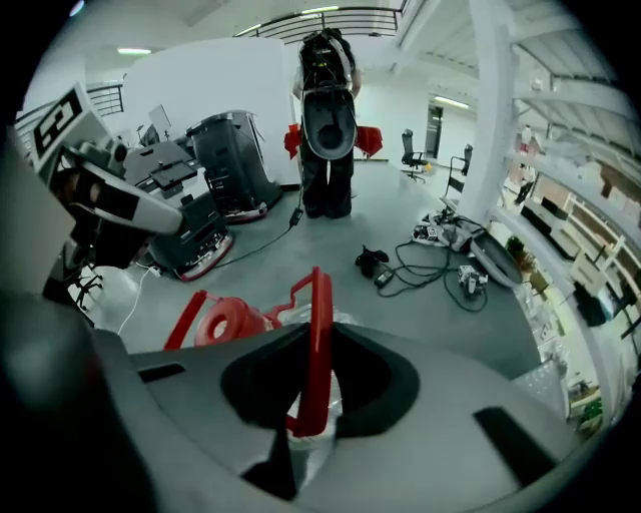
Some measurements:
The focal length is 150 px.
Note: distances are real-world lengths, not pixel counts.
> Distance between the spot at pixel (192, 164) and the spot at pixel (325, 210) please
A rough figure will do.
43in
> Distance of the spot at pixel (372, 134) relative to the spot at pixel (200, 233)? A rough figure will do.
63in
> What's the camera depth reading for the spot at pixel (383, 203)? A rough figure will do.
60in
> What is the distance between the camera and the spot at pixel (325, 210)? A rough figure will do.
53in
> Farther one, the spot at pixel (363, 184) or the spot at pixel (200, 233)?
The spot at pixel (363, 184)
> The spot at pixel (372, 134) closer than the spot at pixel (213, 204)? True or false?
False
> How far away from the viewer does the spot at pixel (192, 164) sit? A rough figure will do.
29in
